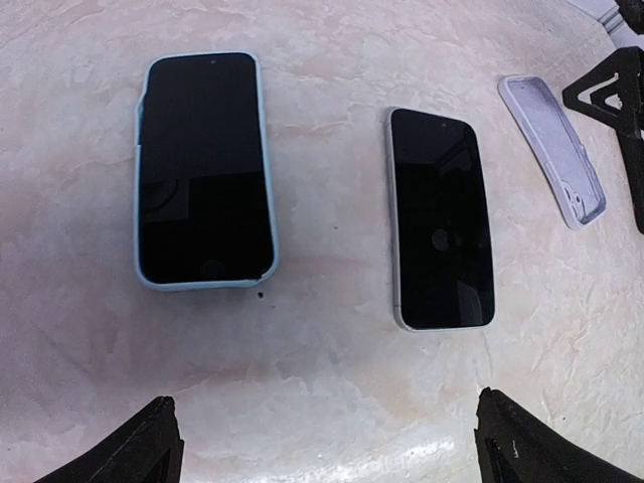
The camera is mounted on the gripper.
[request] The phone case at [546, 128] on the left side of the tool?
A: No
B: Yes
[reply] A
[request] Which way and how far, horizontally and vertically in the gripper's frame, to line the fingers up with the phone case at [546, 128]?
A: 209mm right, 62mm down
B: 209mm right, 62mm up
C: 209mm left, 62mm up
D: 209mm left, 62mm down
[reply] B
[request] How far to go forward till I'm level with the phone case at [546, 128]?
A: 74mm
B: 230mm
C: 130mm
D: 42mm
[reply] B
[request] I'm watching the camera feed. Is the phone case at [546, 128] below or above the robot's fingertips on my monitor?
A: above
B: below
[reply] A
